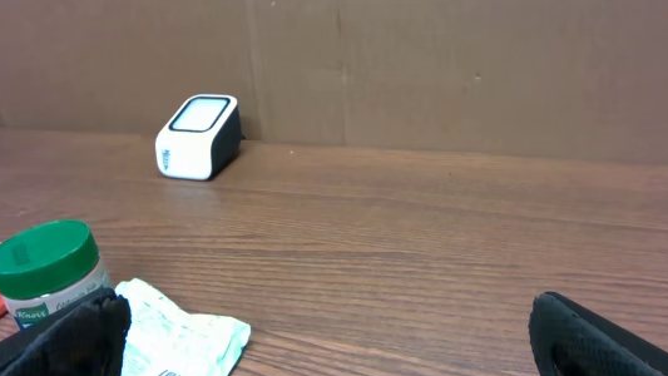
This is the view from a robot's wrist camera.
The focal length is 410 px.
Moving straight along its axis, the tool tip reaches the level of the green lid after 15.8cm.
In the left-right direction, the green lid is displaced from the claw by 20.7cm left.
